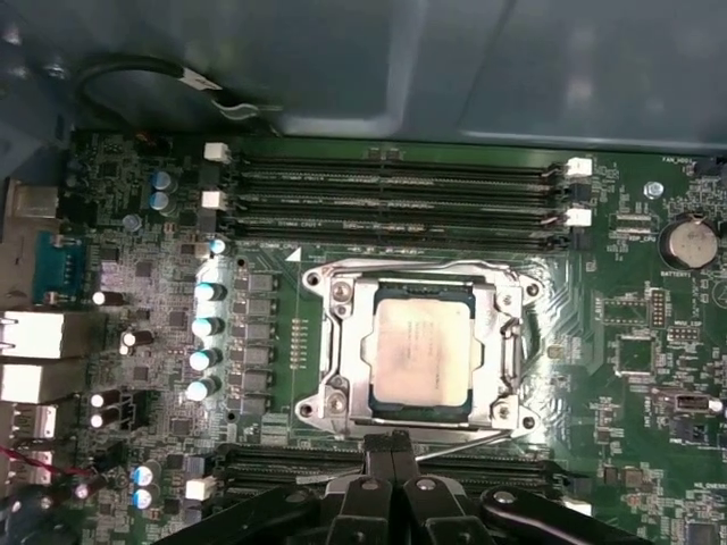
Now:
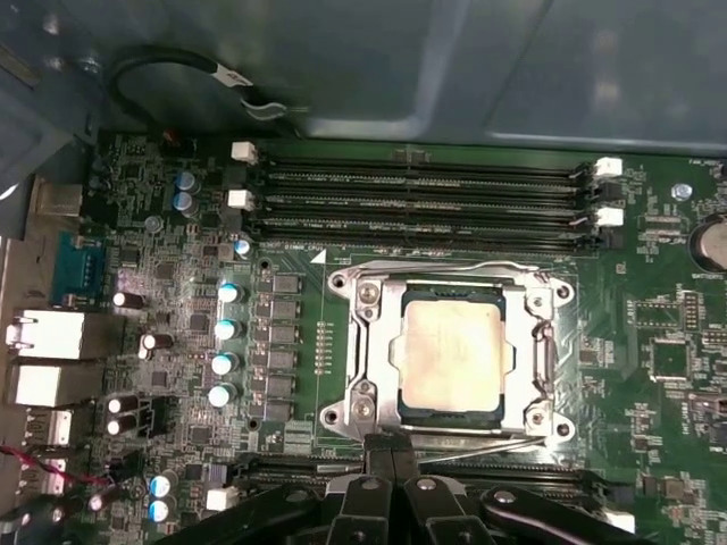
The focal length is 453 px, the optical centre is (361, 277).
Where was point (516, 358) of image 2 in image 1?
[484, 354]
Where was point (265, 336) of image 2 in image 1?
[242, 333]
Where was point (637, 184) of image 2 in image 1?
[610, 182]
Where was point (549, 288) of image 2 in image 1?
[518, 287]
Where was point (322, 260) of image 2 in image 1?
[297, 258]
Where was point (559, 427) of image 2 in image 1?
[525, 420]
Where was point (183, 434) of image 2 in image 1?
[165, 426]
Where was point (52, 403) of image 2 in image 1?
[36, 400]
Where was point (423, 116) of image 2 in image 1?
[395, 114]
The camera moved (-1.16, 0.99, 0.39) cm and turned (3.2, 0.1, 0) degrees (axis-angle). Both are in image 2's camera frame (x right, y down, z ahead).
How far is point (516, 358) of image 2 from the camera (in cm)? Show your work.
In image 1: (484, 354)
Lens distortion: small
Without the rotation = (484, 354) rotated by (-3.2, -0.1, 0) degrees = (485, 380)
Shift in x = 485 - 516 = -31 px
Pixels from centre = 485 - 361 = 124 px
Depth = (focal length * move right - pixels from centre * move ahead) / shift = (453 * (-1.16) - 124 * 0.39) / (-31) = (-525.48 - 48.36) / (-31) = -573.84 / (-31) = 18.5 cm
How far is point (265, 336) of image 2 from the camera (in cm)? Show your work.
In image 1: (242, 333)
Lens distortion: small
Without the rotation = (242, 333) rotated by (-3.2, -0.1, 0) degrees = (240, 359)
Shift in x = 240 - 265 = -25 px
Pixels from centre = 240 - 361 = -121 px
Depth = (focal length * move right - pixels from centre * move ahead) / shift = (453 * (-1.16) - (-121) * 0.39) / (-25) = (-525.48 - (-47.19)) / (-25) = -478.29 / (-25) = 19.1 cm
